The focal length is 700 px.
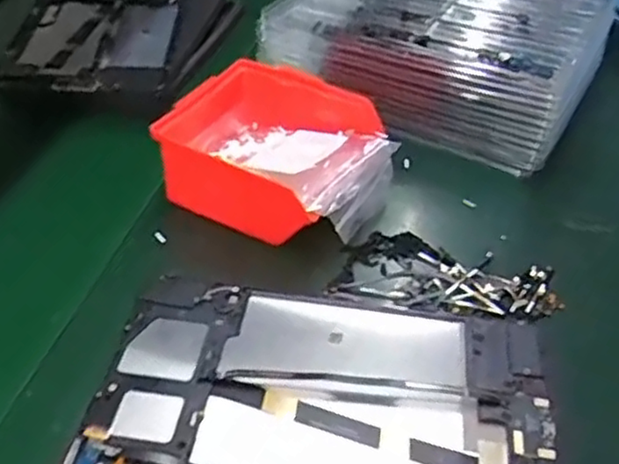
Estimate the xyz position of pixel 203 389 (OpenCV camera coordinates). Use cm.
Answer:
(-5.8, 8.5, 38.4)

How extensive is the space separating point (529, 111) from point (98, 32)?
1.317 ft

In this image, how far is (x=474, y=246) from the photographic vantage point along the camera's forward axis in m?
0.500

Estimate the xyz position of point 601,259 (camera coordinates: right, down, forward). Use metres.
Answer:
(0.214, 0.020, 0.509)

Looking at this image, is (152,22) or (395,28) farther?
(152,22)

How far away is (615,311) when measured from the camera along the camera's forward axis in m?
0.466

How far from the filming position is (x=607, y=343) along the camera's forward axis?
44.7 centimetres

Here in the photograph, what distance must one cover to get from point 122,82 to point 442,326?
36.9 cm

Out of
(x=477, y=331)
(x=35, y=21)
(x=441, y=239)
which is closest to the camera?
(x=477, y=331)

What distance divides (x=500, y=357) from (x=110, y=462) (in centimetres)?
21.8

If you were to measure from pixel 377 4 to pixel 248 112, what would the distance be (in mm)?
171

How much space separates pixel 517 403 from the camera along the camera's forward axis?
0.378 metres

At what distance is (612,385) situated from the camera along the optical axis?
0.423 meters

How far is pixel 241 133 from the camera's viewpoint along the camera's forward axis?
58.5 cm

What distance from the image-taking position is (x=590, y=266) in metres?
0.500

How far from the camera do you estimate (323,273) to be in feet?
1.632

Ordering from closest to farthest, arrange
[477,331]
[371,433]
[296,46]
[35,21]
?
[371,433] < [477,331] < [296,46] < [35,21]

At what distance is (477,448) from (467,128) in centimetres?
28.7

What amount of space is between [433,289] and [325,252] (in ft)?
0.267

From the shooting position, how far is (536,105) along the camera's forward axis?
20.87 inches

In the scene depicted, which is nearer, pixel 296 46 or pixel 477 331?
pixel 477 331

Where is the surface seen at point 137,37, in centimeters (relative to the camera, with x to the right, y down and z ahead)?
(-16.3, -18.5, 66.9)

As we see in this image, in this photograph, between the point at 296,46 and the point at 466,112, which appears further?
the point at 296,46
